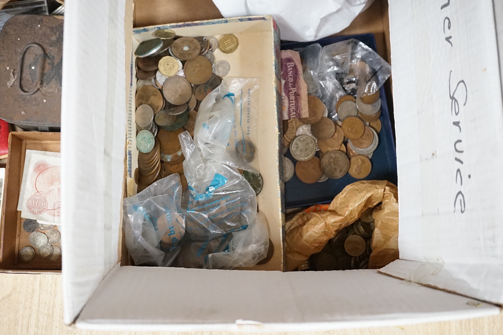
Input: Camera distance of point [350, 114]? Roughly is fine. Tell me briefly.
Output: Point [350, 114] is at a depth of 45 cm.
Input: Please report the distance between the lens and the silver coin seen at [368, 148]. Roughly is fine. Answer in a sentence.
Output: The camera sees the silver coin seen at [368, 148] at a depth of 44 cm.
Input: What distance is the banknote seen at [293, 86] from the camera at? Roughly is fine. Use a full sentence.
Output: The camera's distance to the banknote seen at [293, 86] comes out to 44 cm.
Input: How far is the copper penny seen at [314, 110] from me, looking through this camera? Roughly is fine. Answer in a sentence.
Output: In camera coordinates, the copper penny seen at [314, 110] has a depth of 44 cm.
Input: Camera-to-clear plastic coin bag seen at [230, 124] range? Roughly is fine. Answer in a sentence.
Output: Seen from the camera, the clear plastic coin bag seen at [230, 124] lies at a depth of 40 cm.
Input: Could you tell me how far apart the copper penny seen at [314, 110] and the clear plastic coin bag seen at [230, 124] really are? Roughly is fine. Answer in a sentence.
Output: A string stretched from the copper penny seen at [314, 110] to the clear plastic coin bag seen at [230, 124] would measure 11 cm.
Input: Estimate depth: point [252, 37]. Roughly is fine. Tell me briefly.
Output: Along the camera's viewing axis, point [252, 37] is 42 cm out.
